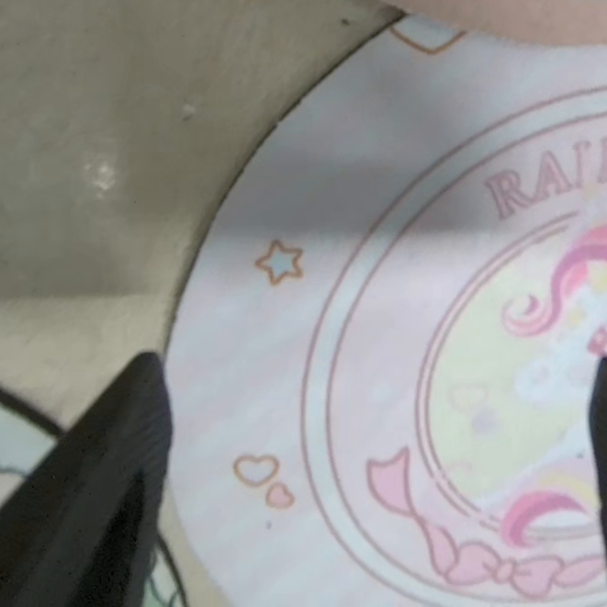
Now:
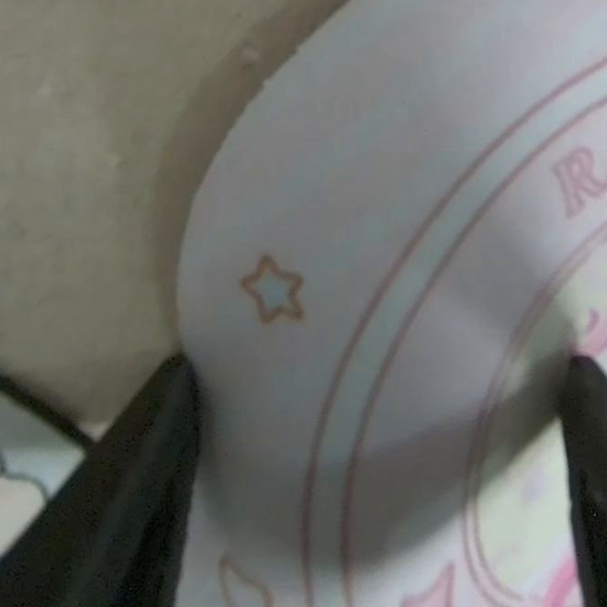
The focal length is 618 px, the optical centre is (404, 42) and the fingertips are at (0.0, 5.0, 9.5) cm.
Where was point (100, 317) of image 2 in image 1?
[74, 330]
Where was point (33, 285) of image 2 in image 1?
[15, 307]
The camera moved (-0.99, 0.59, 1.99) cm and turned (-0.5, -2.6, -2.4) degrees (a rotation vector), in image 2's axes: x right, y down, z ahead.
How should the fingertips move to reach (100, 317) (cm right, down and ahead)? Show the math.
In image 1: (74, 330)
Lens distortion: small, but non-square pixels can throw off triangulation
Estimated depth ≈ 8.3 cm
Right of the camera ≈ -4.1 cm
Down from the camera ≈ 3.5 cm
From the fingertips = (right, down, depth) - fingertips = (-4.1, 3.5, 8.3) - (0.0, 5.0, 9.5) = (-4.1, -1.5, -1.2) cm
Is that point where the fingertips would close? no
